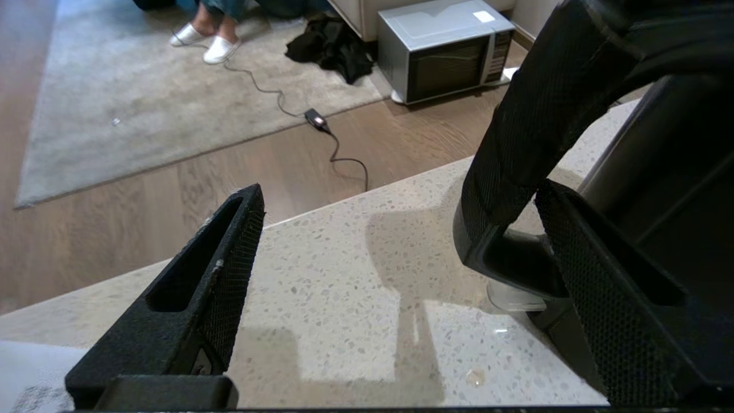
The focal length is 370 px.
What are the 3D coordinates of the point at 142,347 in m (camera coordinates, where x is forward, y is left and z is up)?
(0.068, 0.041, -0.026)

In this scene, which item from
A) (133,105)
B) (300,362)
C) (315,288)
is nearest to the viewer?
(300,362)

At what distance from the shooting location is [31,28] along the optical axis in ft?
7.166

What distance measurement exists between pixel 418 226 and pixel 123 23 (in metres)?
2.691

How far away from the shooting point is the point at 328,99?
170.2cm

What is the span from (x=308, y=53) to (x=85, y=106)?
109.5 cm

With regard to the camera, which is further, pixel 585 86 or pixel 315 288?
pixel 315 288

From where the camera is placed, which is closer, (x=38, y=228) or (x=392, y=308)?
(x=392, y=308)

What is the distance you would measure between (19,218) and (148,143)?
0.517 meters

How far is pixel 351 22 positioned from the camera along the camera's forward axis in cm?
174.1

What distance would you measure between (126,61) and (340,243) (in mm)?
2281

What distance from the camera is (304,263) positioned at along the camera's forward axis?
243mm

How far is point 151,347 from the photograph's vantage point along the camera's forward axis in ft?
0.222

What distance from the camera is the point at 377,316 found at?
21.9 cm

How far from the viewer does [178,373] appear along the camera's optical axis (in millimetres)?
67

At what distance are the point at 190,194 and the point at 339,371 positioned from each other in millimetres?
1363

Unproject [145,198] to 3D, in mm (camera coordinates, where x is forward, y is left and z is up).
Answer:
(1383, 829, 38)

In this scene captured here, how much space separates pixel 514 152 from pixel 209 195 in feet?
4.649

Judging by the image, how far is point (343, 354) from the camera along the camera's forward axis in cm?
20.6

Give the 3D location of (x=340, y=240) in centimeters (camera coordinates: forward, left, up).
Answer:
(25.3, 1.7, -2.2)

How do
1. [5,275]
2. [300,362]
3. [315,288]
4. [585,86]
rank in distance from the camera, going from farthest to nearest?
[5,275]
[315,288]
[300,362]
[585,86]

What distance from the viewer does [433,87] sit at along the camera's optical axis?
156.0 cm

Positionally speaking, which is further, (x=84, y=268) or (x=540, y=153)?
(x=84, y=268)
